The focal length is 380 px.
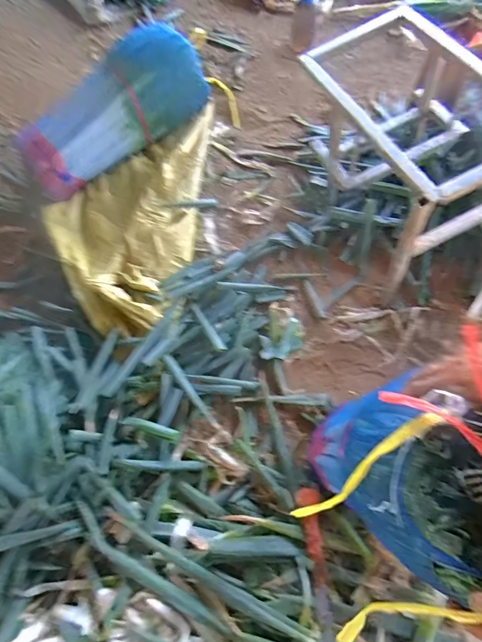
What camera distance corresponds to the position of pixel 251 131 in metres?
1.414

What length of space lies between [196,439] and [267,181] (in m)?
0.886

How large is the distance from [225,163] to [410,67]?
77.3 centimetres

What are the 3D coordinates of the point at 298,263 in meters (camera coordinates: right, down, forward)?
(0.185, -0.185, 1.233)

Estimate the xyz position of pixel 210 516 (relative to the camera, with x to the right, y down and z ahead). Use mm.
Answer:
(-78, 499, 972)

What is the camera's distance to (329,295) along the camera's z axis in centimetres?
119.9

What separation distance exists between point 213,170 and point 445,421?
118.1 cm

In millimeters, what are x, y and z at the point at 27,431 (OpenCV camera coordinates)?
(-549, 284, 978)

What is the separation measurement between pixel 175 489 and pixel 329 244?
0.864m

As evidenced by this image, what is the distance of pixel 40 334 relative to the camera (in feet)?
3.750

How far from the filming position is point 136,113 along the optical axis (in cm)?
126.9

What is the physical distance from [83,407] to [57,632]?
51.8 cm

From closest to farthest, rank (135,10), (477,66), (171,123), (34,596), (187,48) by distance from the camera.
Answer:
(477,66) < (34,596) < (187,48) < (171,123) < (135,10)

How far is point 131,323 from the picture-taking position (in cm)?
112.9

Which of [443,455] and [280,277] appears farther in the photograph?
[280,277]

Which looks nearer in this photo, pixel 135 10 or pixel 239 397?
pixel 239 397

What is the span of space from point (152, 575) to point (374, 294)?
0.971 metres

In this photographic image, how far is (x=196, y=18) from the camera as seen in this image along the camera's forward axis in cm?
155.3

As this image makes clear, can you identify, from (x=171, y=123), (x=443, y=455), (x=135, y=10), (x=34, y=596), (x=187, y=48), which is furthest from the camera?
(x=135, y=10)

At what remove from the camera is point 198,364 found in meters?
1.112

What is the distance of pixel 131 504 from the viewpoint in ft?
3.253

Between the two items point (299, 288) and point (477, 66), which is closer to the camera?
point (477, 66)

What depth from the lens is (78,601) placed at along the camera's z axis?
933 mm
